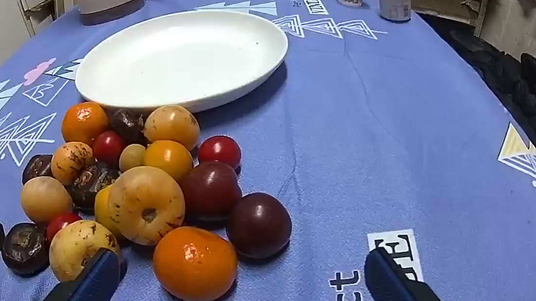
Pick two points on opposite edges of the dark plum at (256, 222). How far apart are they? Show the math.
Physical size: about 4.1 cm
Endpoints: (242, 197), (276, 256)
Size in pixels = sqrt((276 - 242)^2 + (256 - 197)^2) = 68 px
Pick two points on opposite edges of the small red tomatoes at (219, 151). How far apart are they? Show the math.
Physical size: about 3.2 cm
Endpoints: (200, 145), (241, 158)
Size in pixels = sqrt((241 - 200)^2 + (158 - 145)^2) = 43 px
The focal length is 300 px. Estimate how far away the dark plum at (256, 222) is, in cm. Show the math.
Distance from the camera = focal length * physical size / size in pixels = 300 * 4.1 / 68 = 18.1 cm
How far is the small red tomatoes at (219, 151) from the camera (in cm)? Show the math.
Distance from the camera = focal length * physical size / size in pixels = 300 * 3.2 / 43 = 22.3 cm
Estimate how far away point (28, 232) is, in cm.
17.8
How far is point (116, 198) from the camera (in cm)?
15.1
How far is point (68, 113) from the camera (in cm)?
24.0
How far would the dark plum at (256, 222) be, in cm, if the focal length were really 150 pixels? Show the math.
Distance from the camera = focal length * physical size / size in pixels = 150 * 4.1 / 68 = 9.0 cm
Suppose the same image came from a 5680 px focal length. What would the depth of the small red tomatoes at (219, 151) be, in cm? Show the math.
Distance from the camera = focal length * physical size / size in pixels = 5680 * 3.2 / 43 = 422.7 cm
